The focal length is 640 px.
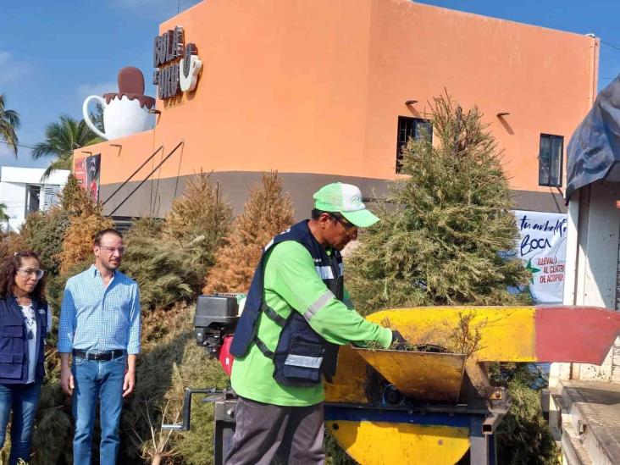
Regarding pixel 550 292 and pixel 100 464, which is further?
pixel 550 292

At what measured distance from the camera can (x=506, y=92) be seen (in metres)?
14.0

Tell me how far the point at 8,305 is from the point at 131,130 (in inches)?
600

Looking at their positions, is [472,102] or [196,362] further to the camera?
[472,102]

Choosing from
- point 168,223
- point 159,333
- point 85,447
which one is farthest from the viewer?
point 168,223

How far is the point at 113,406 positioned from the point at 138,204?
41.8 ft

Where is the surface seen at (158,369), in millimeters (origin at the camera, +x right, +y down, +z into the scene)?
(-1360, 1234, 5762)

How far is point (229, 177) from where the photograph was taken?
13148mm

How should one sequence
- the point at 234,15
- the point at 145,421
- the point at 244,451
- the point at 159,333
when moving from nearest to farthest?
the point at 244,451 < the point at 145,421 < the point at 159,333 < the point at 234,15

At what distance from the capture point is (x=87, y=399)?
4578 mm

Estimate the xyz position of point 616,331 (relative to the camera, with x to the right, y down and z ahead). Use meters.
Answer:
(1.59, 0.52, 3.33)

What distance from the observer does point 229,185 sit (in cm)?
1311

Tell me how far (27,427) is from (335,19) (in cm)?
1010

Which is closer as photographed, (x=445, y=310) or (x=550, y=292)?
(x=445, y=310)

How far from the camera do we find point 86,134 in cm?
4141

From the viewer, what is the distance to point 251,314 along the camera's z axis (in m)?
3.33

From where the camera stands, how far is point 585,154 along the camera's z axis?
411 cm

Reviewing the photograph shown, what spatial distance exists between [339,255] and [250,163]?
960 centimetres

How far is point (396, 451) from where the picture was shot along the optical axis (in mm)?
3512

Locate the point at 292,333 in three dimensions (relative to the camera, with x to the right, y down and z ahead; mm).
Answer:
(-88, 511, 3246)

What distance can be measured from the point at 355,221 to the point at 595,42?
1384cm

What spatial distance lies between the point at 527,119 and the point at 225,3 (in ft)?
23.0

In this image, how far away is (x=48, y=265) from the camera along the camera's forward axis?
9227 millimetres
